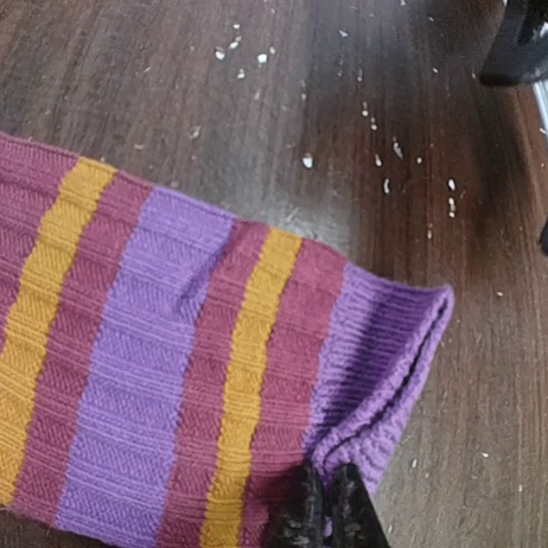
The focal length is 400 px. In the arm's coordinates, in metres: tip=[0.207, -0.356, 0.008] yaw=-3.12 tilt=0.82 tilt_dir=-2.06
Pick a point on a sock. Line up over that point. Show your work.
Sock: pixel (150, 351)
Spot straight below the gripper: (315, 477)
Offset right in the picture ≈ -0.044 m
Offset up in the picture ≈ 0.031 m
Picture right, in the arm's axes = (cos(yaw), sin(yaw)) = (cos(-3.12), sin(-3.12)) = (-1.000, -0.022)
Picture up, in the arm's axes = (-sin(yaw), cos(yaw)) = (0.022, -1.000)
Move = offset right × picture right + offset up × picture up = -0.044 × (-1.000, -0.022) + 0.031 × (0.022, -1.000) = (0.045, -0.030) m
New position = tip + move = (0.207, -0.356) + (0.045, -0.030) = (0.252, -0.386) m
Length of the move = √(0.045² + (-0.030)²) = 0.054 m
Lined up already (within 0.02 m)? 0.054 ≥ 0.02, so no
